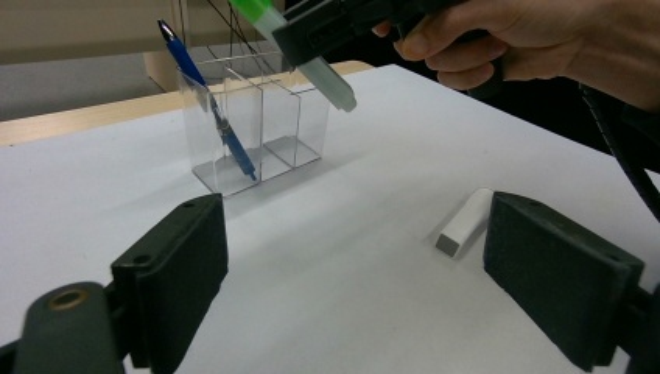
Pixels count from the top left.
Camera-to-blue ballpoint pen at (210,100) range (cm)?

24.5 cm

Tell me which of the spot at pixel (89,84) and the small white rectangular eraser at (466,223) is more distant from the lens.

The spot at pixel (89,84)

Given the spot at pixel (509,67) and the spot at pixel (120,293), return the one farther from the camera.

The spot at pixel (509,67)

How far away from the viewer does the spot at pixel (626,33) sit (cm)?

18.5 cm

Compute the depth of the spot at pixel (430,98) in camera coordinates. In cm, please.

55.8 cm

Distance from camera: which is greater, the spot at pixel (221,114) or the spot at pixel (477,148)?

The spot at pixel (477,148)

